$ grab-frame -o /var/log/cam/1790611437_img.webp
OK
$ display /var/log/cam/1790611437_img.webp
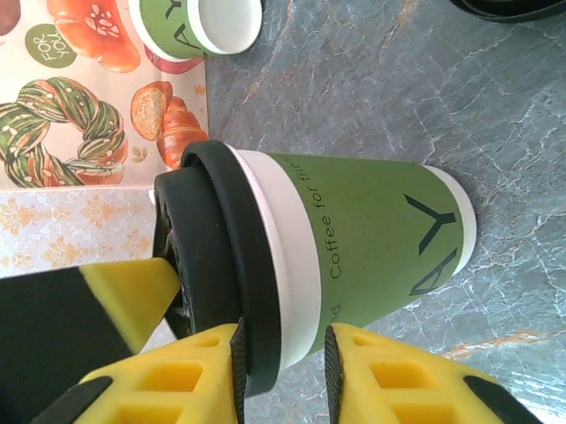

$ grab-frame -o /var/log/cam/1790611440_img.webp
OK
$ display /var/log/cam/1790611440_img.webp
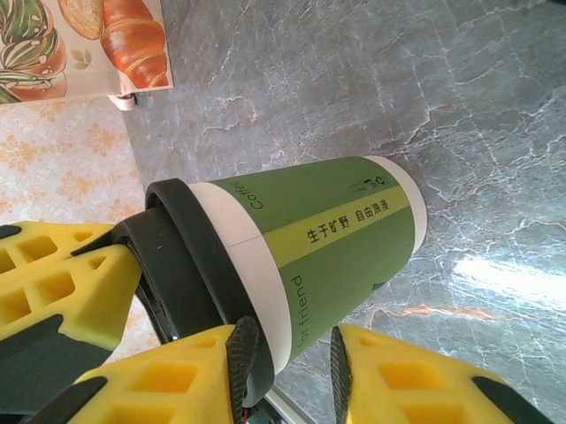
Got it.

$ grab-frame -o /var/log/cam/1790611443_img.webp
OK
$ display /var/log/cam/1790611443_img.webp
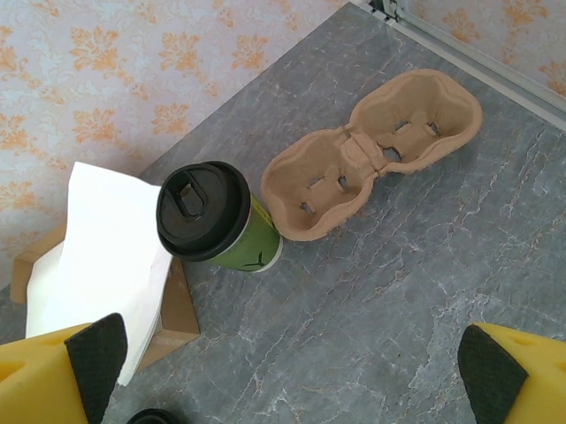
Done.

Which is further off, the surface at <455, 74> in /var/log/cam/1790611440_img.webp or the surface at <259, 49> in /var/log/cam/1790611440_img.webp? surface at <259, 49> in /var/log/cam/1790611440_img.webp
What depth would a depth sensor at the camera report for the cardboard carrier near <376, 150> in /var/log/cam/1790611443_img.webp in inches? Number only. 12.7
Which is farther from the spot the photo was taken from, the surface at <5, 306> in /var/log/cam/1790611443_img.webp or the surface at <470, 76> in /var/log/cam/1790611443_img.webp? surface at <5, 306> in /var/log/cam/1790611443_img.webp
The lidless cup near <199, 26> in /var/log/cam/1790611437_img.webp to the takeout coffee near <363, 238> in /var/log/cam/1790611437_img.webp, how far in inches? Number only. 9.2
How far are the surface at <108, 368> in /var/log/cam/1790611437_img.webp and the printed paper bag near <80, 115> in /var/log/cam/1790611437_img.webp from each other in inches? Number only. 13.1
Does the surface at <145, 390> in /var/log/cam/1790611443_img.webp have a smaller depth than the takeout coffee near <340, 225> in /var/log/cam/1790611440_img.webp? No
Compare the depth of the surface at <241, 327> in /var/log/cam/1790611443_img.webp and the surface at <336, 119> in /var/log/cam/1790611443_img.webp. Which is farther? surface at <336, 119> in /var/log/cam/1790611443_img.webp
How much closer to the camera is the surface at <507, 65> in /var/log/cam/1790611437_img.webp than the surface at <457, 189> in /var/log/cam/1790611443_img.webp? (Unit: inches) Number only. 7.1
